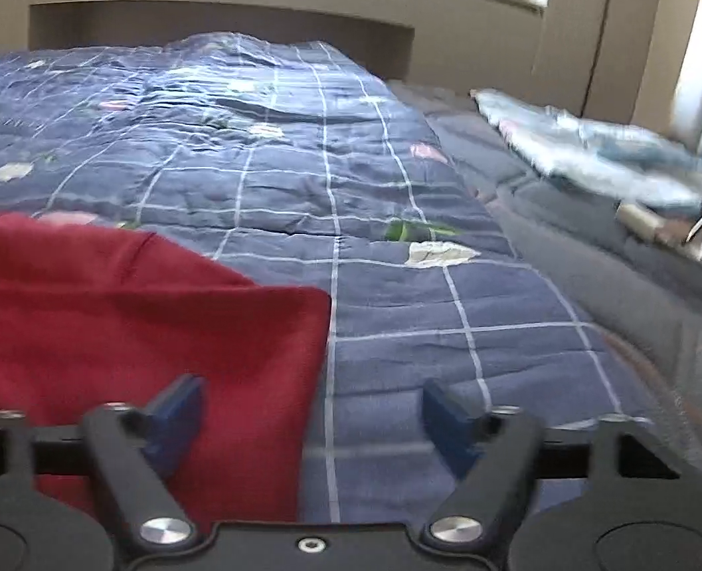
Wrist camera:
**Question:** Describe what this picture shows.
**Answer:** A dark two-jawed gripper is held over a bed covered with a blue checked quilt, with a folded red cloth on the left and some items on a grey padded surface to the right.

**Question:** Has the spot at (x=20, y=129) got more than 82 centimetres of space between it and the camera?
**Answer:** nope

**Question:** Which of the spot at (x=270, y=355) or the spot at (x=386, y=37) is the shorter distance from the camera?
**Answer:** the spot at (x=270, y=355)

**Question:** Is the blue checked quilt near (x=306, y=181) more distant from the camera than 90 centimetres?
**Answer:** nope

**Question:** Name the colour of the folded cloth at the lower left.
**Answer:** Red

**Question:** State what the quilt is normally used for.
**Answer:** It is used to cover a bed and keep a sleeper warm.

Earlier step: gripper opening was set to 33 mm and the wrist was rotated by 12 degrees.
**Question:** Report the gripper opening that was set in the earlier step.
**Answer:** 33 mm

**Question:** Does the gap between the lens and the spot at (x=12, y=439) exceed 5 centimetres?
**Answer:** yep

